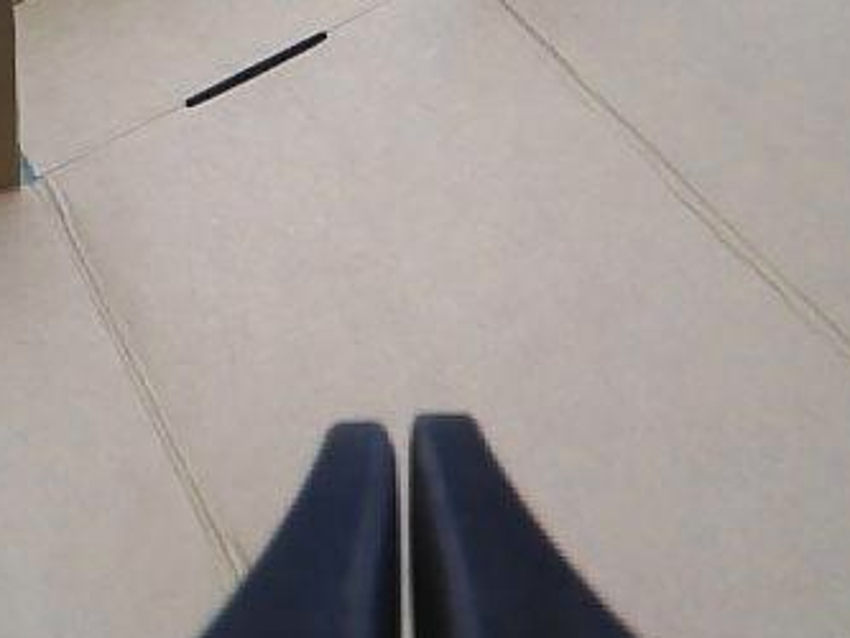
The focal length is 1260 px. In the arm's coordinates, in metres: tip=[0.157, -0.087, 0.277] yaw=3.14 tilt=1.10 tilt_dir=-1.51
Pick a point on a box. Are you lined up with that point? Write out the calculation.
Box: pixel (601, 246)
Where the gripper would land if lowered straight down: below the picture
Gap right in the picture ≈ 0.043 m
Gap up in the picture ≈ 0.194 m
Picture right, in the arm's axes = (cos(yaw), sin(yaw)) = (cos(3.14), sin(3.14)) = (-1.000, 0.002)
Picture up, in the arm's axes = (-sin(yaw), cos(yaw)) = (-0.002, -1.000)
Move = gap right · picture right + gap up · picture up = 0.043 · (-1.000, 0.002) + 0.194 · (-0.002, -1.000) = (-0.043, -0.194) m
New position = tip + move = (0.157, -0.087) + (-0.043, -0.194) = (0.114, -0.281) m
Distance to move = √((-0.043)² + (-0.194)²) = 0.199 m
Lined up (within 0.02 m)? 0.199 ≥ 0.02, so no
